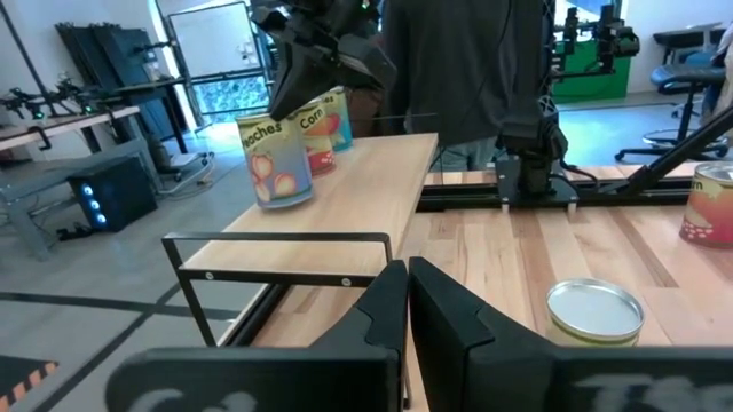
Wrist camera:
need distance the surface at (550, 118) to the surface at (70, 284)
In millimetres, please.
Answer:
2769 millimetres
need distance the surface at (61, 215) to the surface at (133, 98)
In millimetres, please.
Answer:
1222 millimetres
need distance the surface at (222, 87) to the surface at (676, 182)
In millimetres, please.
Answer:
4853 millimetres
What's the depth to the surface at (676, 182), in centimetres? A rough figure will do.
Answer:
62 centimetres
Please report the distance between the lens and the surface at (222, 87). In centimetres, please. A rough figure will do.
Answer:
460 centimetres
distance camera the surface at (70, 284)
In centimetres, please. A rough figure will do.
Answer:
225 centimetres
